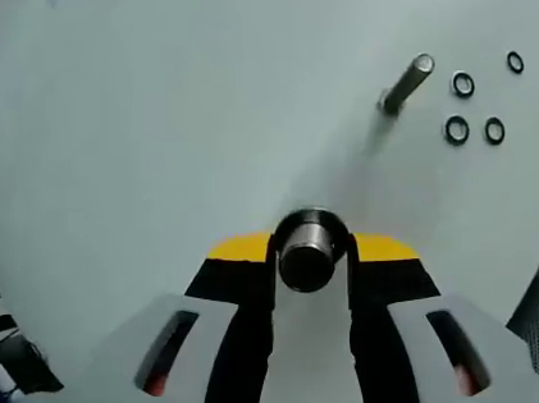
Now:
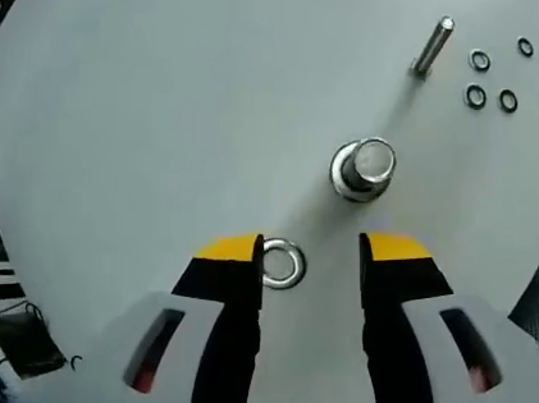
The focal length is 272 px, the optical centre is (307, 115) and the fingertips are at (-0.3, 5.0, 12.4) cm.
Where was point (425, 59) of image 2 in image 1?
[397, 97]
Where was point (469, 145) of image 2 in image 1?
[450, 179]
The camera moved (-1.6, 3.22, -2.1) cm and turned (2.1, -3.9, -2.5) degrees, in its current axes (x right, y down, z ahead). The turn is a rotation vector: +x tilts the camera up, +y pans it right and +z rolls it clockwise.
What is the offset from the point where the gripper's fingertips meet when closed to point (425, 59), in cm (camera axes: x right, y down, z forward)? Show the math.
In image 1: (397, 97)
Lens distortion: too large to triangulate
Depth ≈ 16.1 cm
Right of the camera ≈ 7.6 cm
Down from the camera ≈ -3.6 cm
From the fingertips = (right, down, depth) − fingertips = (7.6, -3.6, 16.1) − (-0.3, 5.0, 12.4) = (7.9, -8.6, 3.7) cm
Would closing now pinch that exact spot? no
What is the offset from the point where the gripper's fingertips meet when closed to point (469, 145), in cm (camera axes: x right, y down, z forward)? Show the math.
In image 1: (450, 179)
Lens distortion: too large to triangulate
Depth ≈ 16.5 cm
Right of the camera ≈ 11.3 cm
Down from the camera ≈ 2.1 cm
From the fingertips = (right, down, depth) − fingertips = (11.3, 2.1, 16.5) − (-0.3, 5.0, 12.4) = (11.6, -2.9, 4.1) cm
Would closing now pinch that exact spot? no
